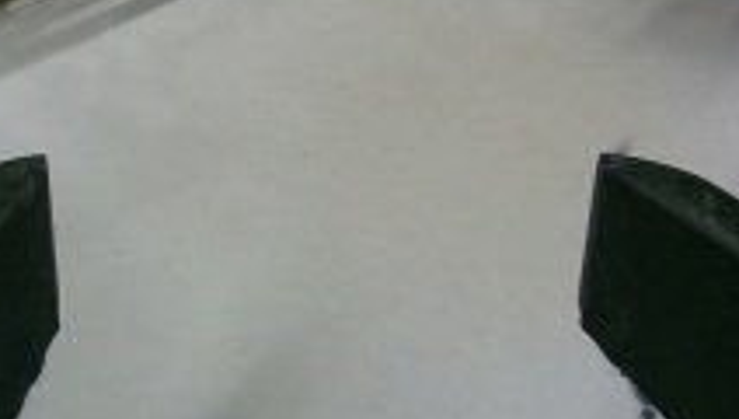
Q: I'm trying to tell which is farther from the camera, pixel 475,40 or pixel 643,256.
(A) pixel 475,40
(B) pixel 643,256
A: (A) pixel 475,40
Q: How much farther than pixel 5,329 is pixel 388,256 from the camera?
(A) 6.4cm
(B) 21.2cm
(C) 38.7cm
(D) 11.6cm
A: (D) 11.6cm
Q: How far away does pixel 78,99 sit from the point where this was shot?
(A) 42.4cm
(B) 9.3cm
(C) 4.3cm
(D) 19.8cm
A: (D) 19.8cm
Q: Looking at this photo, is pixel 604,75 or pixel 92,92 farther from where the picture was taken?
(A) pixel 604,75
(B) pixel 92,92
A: (A) pixel 604,75
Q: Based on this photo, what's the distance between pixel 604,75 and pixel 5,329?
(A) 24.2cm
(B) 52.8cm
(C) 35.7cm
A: (A) 24.2cm
